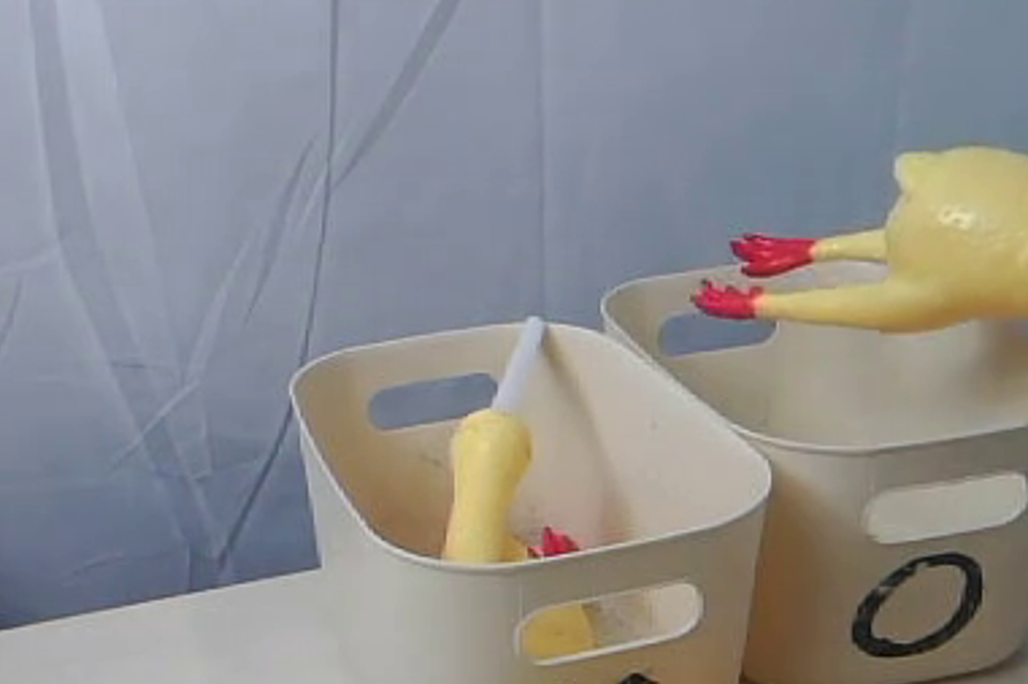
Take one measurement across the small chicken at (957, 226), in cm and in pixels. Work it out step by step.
Actual span ~ 7.4 cm
Edge pixels: (955, 150), (960, 320)
Span in the image = sqrt((960 - 955)**2 + (320 - 150)**2) = 170 px
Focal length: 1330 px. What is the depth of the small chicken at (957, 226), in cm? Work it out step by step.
Depth = focal length * actual span / span in the image = 1330 * 7.4 / 170 = 57.9 cm
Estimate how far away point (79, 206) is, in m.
0.81
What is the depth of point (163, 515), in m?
0.93
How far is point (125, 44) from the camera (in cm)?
76.2
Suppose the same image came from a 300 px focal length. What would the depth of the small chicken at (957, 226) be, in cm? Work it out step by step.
Depth = focal length * actual span / span in the image = 300 * 7.4 / 170 = 13.1 cm
